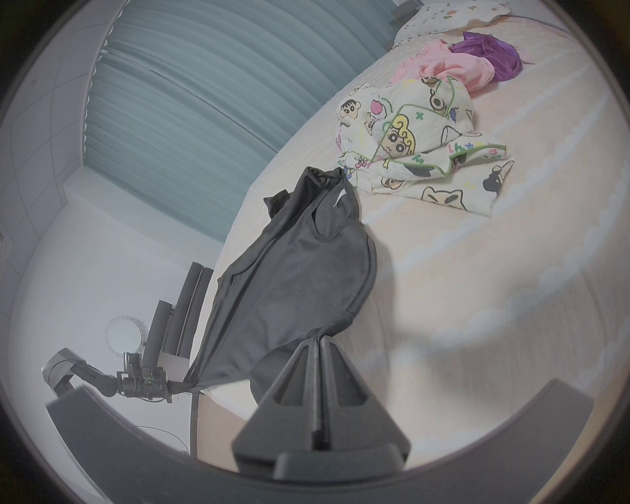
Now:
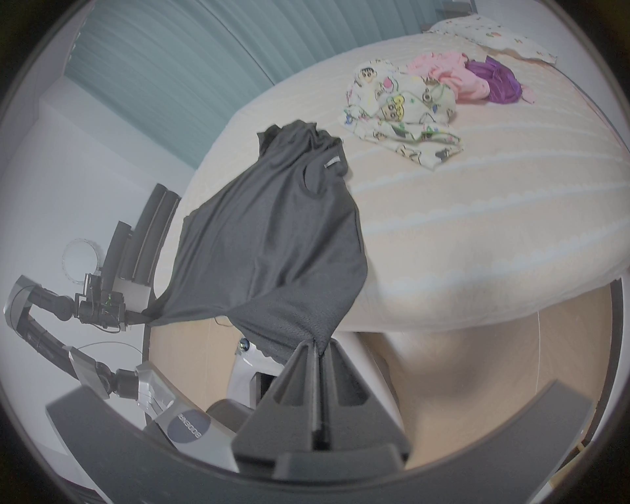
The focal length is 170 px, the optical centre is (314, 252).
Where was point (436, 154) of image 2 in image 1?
[485, 185]
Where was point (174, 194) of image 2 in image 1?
[209, 270]
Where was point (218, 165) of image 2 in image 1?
[236, 247]
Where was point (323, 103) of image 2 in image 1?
[318, 160]
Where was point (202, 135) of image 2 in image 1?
[226, 212]
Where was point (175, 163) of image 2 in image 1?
[207, 241]
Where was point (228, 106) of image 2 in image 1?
[242, 182]
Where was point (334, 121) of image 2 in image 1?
hidden
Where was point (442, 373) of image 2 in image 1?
out of view
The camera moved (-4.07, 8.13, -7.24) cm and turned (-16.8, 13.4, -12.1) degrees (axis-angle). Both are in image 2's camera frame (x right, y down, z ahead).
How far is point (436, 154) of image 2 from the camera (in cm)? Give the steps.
Same point in image 1: (485, 185)
Lens distortion: too large to triangulate
Depth ≈ 19.1 cm
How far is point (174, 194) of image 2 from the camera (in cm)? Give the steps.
Same point in image 1: (209, 270)
Lens distortion: too large to triangulate
Depth ≈ 174.3 cm
